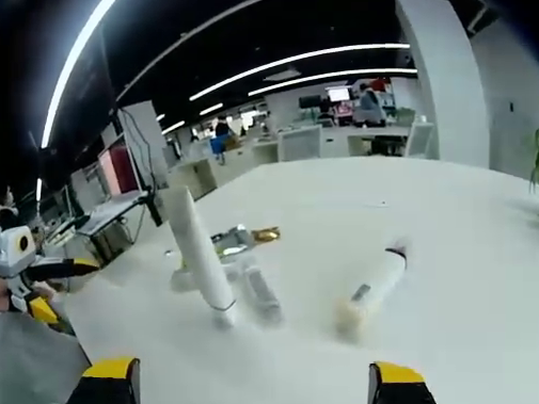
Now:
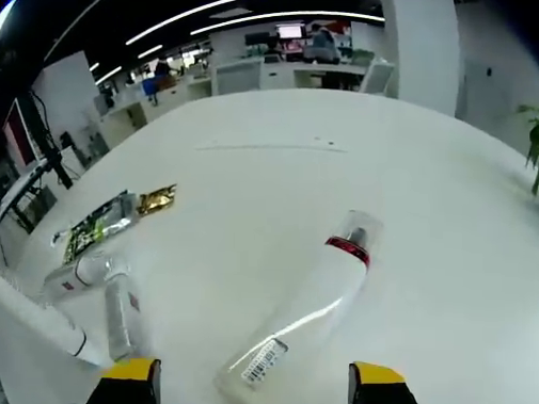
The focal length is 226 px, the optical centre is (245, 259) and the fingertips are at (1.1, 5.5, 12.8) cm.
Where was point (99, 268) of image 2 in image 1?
[231, 269]
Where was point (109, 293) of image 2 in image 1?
[254, 277]
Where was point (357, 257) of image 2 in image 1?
[398, 255]
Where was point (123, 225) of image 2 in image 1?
[240, 248]
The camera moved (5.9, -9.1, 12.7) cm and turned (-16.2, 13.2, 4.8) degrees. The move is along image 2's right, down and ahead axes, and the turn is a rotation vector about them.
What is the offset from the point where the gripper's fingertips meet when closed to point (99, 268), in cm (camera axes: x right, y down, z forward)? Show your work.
Same point in image 1: (231, 269)
Lens distortion: too large to triangulate
Estimated depth ≈ 21.3 cm
Right of the camera ≈ -16.2 cm
Down from the camera ≈ 0.9 cm
Offset = (right, down, depth) − fingertips = (-16.2, 0.9, 21.3) − (1.1, 5.5, 12.8) = (-17.3, -4.6, 8.5) cm
Between the fingers? no
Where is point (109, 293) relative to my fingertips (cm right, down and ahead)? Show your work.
Same point in image 1: (254, 277)
Lens distortion: too large to triangulate
Estimated depth ≈ 17.6 cm
Right of the camera ≈ -12.3 cm
Down from the camera ≈ 3.1 cm
Offset = (right, down, depth) − fingertips = (-12.3, 3.1, 17.6) − (1.1, 5.5, 12.8) = (-13.4, -2.4, 4.8) cm
Between the fingers? no
